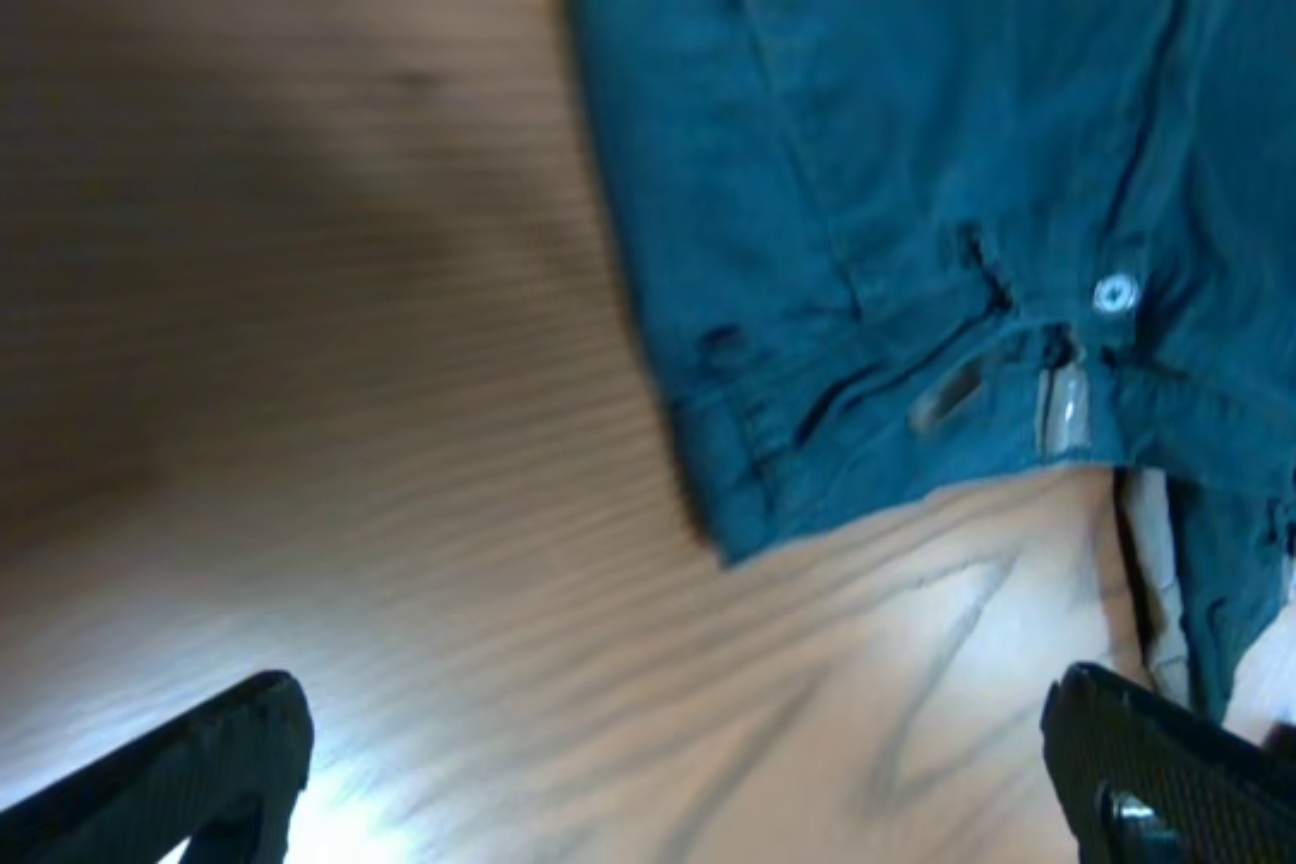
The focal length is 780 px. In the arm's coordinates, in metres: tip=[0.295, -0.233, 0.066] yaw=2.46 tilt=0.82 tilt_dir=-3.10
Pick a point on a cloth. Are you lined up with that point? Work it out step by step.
Cloth: pixel (1028, 236)
Going straight down, the gripper lands at: (434, 617)
Gap right in the picture ≈ 0.205 m
Gap up in the picture ≈ 0.114 m
Picture right, in the arm's axes = (cos(yaw), sin(yaw)) = (cos(2.46), sin(2.46)) = (-0.777, 0.630)
Picture up, in the arm's axes = (-sin(yaw), cos(yaw)) = (-0.630, -0.777)
Move = gap right × picture right + gap up × picture up = 0.205 × (-0.777, 0.630) + 0.114 × (-0.630, -0.777) = (-0.231, 0.041) m
Target = tip + move = (0.295, -0.233) + (-0.231, 0.041) = (0.064, -0.192) m
Length of the move = √((-0.231)² + 0.041²) = 0.235 m
Lined up (within 0.02 m)? 0.235 ≥ 0.02, so no
